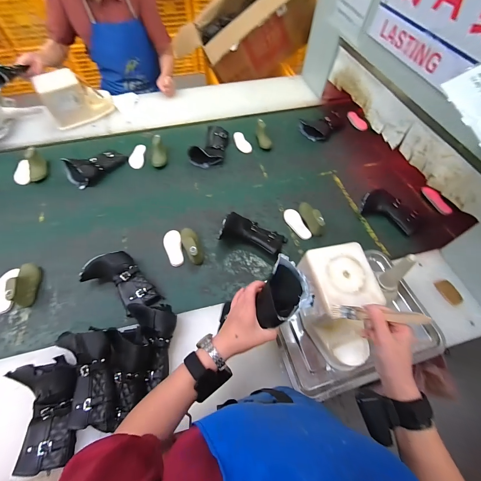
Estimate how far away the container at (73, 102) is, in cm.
102.6
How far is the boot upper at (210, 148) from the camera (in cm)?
103.0
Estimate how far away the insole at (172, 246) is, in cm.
80.0
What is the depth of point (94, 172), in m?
0.93
